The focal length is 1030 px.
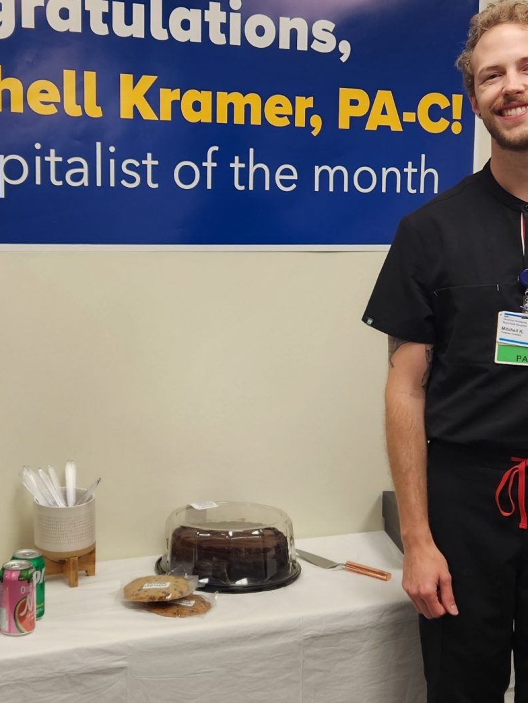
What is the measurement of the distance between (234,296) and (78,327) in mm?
381

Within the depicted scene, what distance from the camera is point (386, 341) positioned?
2.58m

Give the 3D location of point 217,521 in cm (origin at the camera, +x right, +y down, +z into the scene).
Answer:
(-11, 38, 230)

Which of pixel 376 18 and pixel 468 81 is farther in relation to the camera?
pixel 376 18

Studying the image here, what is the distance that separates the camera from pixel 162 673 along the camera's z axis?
191 cm

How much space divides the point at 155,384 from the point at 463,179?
0.89 metres

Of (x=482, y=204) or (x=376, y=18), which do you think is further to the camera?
(x=376, y=18)

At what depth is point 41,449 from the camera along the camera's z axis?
222cm

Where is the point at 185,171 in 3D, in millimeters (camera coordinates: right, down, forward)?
(-178, -403, 2291)

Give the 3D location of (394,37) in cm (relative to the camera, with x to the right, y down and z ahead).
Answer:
(31, -76, 252)

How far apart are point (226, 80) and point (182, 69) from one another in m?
0.11

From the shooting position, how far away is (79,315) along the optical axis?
2.23m

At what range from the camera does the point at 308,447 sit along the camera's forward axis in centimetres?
253

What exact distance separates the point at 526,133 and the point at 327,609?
98cm

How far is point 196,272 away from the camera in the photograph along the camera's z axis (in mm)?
2339

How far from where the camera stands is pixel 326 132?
2452 mm

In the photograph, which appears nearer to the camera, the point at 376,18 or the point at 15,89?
the point at 15,89

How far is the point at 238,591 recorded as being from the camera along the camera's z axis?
2.15m

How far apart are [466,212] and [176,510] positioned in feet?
3.07

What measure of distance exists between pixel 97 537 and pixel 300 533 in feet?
1.70

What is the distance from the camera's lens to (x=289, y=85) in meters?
2.40
